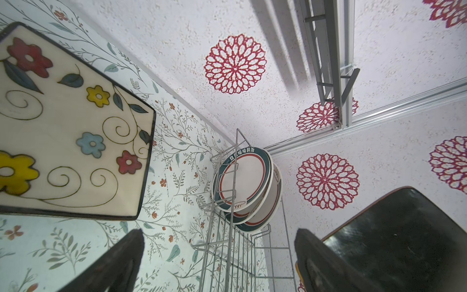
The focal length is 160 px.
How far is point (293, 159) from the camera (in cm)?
75.1
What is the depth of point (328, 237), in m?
0.23
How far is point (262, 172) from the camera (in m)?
0.39
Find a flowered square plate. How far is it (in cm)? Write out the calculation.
Pixel: (76, 127)
Endpoints: (68, 216), (78, 59)
Span in the image = √((78 − 68)² + (216 − 59)²) = 157 px
Real span ≈ 21.9 cm
Depth = focal length × real span ÷ span in the image = 160 × 21.9 ÷ 157 = 22.3 cm
